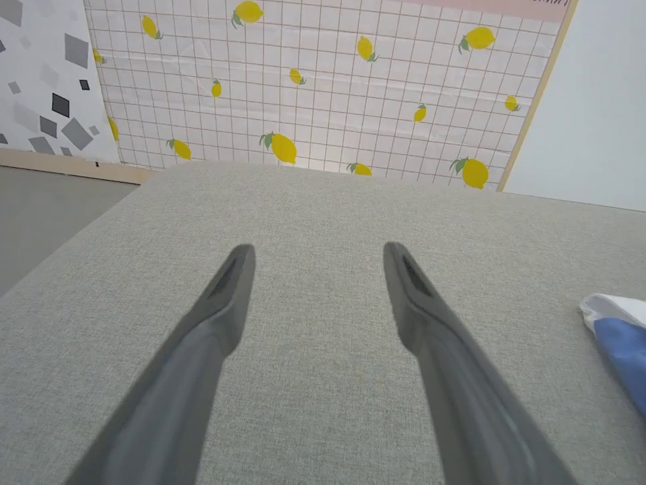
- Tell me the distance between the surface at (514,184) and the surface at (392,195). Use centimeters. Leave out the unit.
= 90
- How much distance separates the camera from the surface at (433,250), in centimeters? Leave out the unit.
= 36
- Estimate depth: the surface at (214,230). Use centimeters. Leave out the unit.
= 37
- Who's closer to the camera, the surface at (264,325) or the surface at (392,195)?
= surface at (264,325)
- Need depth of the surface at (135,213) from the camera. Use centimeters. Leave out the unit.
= 40
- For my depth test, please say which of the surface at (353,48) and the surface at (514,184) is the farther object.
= surface at (514,184)
